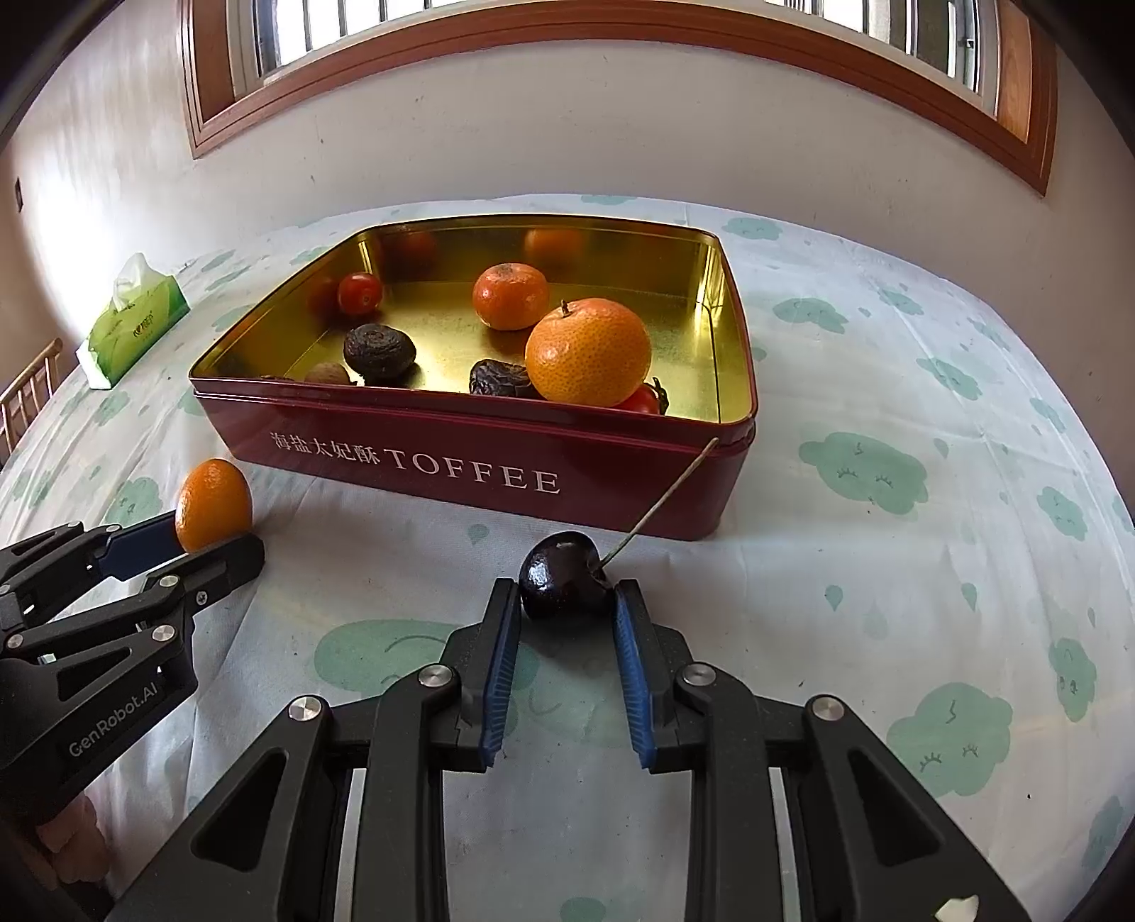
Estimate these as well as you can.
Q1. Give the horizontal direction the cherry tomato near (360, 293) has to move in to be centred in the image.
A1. right

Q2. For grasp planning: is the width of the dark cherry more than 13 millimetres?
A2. Yes.

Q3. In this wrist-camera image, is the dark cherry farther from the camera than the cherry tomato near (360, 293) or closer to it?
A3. closer

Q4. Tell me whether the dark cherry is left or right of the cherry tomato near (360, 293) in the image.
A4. right

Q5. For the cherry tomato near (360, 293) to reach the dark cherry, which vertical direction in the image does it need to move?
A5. down

